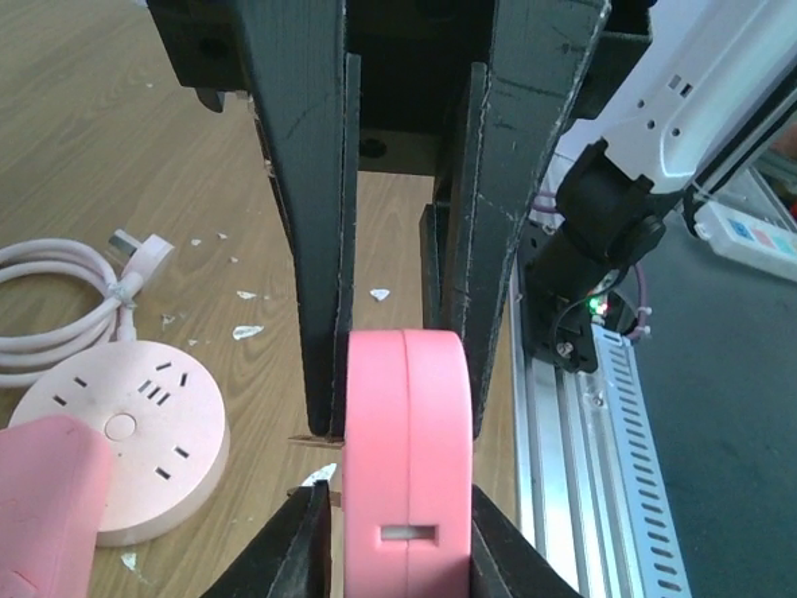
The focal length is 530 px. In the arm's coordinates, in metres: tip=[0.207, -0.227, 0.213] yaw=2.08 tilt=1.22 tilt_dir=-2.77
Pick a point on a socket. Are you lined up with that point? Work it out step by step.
Socket: at (408, 445)
Going straight down, the gripper lands at: (387, 518)
Error right in the image ≈ -0.007 m, after correcting for the viewing angle (in raw pixels, the point is right of the landing spot)
Error up in the image ≈ -0.003 m
Image right, in the arm's axes = (cos(yaw), sin(yaw)) = (cos(2.08), sin(2.08)) = (-0.487, 0.873)
Image up, in the arm's axes = (-sin(yaw), cos(yaw)) = (-0.873, -0.487)
Move = error right × image right + error up × image up = -0.007 × (-0.487, 0.873) + (-0.003) × (-0.873, -0.487) = (0.006, -0.005) m
Target = tip + move = (0.207, -0.227) + (0.006, -0.005) = (0.213, -0.232) m
Length of the move = √(0.006² + (-0.005)²) = 0.008 m
Lined up (within 0.02 m)? 0.008 < 0.02, so yes
